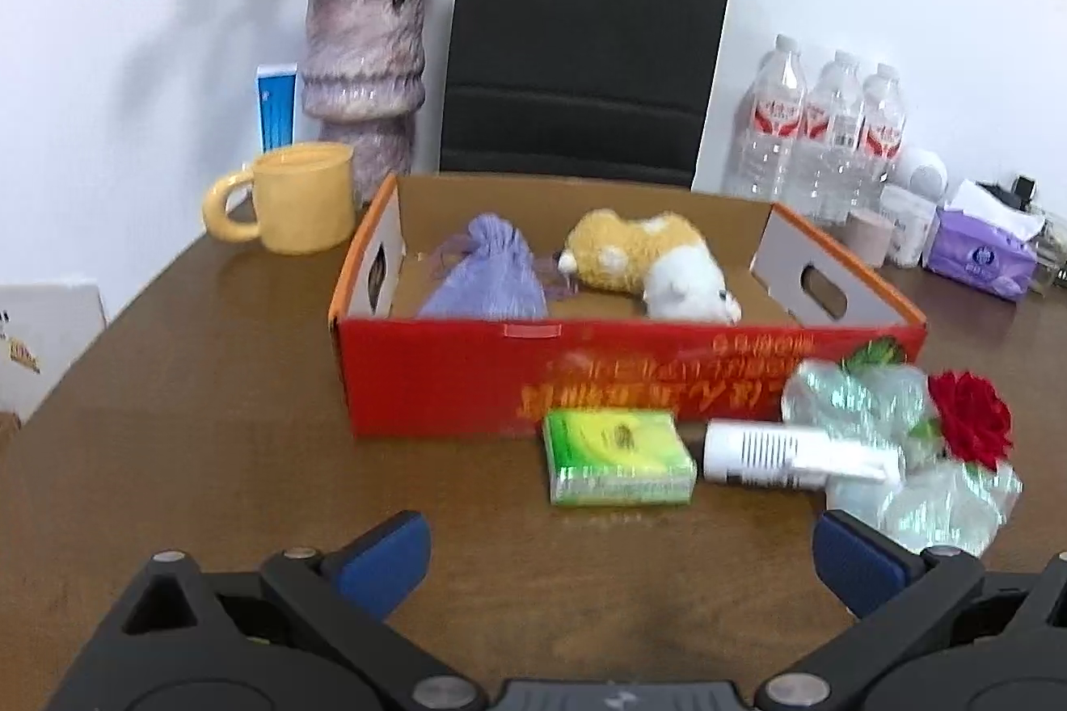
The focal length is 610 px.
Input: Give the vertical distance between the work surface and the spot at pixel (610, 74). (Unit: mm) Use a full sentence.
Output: Measured up from the work surface, the spot at pixel (610, 74) is at 151 millimeters.
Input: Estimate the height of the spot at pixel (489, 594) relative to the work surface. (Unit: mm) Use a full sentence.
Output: The spot at pixel (489, 594) is 0 millimeters above the work surface.
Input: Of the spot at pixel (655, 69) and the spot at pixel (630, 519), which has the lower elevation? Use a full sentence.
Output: Of the spot at pixel (655, 69) and the spot at pixel (630, 519), the spot at pixel (630, 519) is lower.
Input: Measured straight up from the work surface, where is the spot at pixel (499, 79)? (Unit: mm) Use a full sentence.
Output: Relative to the work surface, the height of the spot at pixel (499, 79) is 137 millimeters.
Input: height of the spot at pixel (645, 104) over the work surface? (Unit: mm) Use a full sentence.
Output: The spot at pixel (645, 104) is 126 millimeters above the work surface.
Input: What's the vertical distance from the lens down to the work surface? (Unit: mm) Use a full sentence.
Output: The camera is 203 millimeters above the work surface.
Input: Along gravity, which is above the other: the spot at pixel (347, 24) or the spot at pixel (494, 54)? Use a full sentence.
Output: Of the spot at pixel (347, 24) and the spot at pixel (494, 54), the spot at pixel (347, 24) is higher.
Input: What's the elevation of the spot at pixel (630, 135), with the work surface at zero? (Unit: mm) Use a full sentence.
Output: Measured up from the work surface, the spot at pixel (630, 135) is at 94 millimeters.
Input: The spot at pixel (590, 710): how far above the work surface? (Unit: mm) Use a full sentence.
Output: Measured up from the work surface, the spot at pixel (590, 710) is at 142 millimeters.
